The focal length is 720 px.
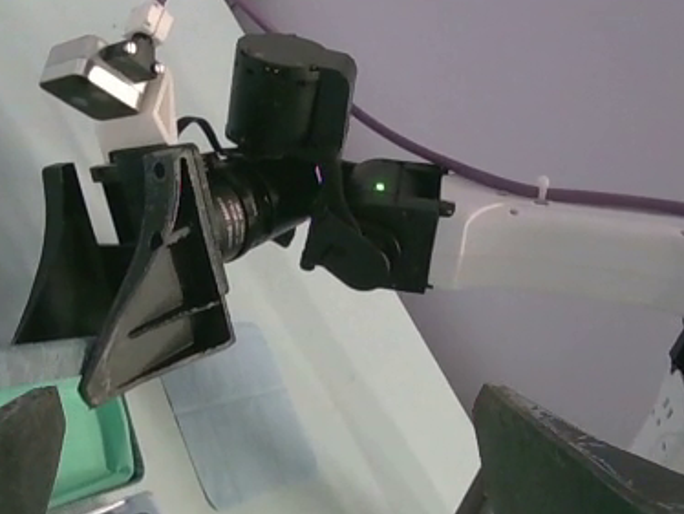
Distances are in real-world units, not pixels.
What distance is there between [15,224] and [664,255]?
15.28 inches

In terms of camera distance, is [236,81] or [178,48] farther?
[178,48]

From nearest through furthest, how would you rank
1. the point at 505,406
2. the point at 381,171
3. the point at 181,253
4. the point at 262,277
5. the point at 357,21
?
the point at 505,406 < the point at 181,253 < the point at 381,171 < the point at 262,277 < the point at 357,21

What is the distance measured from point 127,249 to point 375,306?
463mm

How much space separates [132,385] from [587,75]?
2.273 feet

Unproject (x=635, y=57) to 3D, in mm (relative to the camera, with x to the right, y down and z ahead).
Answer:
(319, -217, 827)

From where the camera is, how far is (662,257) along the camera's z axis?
411mm

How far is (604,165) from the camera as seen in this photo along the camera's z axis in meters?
0.853

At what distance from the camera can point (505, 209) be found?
1.358ft

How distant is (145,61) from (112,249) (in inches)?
4.25

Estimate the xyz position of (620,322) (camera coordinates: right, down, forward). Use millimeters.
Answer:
(327, 79, 871)

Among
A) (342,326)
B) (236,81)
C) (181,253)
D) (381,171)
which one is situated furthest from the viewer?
(342,326)

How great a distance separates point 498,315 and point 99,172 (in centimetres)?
63.6

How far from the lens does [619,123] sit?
842 mm

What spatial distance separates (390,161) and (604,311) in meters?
0.525

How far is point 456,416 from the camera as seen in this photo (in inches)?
33.61

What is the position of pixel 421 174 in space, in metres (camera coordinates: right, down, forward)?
(0.047, -0.049, 0.445)

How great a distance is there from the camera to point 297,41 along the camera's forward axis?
41.3 centimetres

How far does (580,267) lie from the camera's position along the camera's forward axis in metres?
0.417

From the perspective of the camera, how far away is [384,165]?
44.6 centimetres

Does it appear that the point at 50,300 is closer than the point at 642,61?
Yes

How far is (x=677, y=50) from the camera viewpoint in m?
0.811

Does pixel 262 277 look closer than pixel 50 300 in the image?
No
